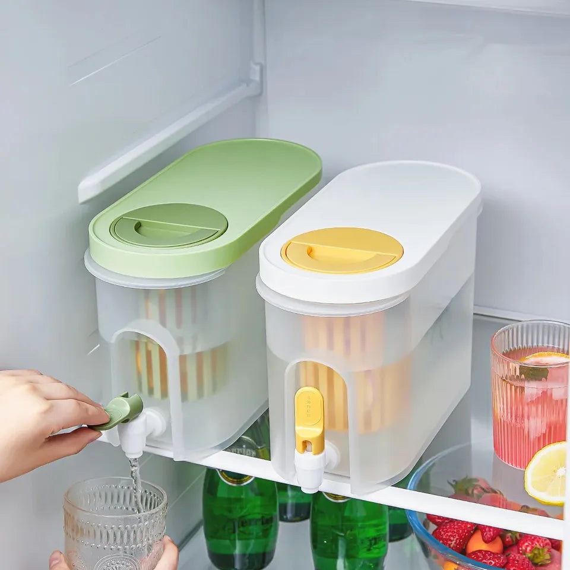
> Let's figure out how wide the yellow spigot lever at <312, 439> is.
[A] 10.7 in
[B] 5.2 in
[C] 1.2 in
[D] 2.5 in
[C]
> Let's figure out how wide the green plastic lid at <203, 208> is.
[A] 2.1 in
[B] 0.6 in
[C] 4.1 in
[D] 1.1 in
[C]
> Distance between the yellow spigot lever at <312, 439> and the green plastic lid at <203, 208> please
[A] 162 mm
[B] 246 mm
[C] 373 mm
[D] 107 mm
[B]
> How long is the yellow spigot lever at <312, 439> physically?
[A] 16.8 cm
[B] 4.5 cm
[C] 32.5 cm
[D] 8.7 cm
[D]
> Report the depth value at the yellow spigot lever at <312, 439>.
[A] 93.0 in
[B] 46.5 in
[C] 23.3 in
[B]
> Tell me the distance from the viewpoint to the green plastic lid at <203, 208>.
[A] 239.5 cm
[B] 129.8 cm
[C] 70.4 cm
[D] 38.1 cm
[B]
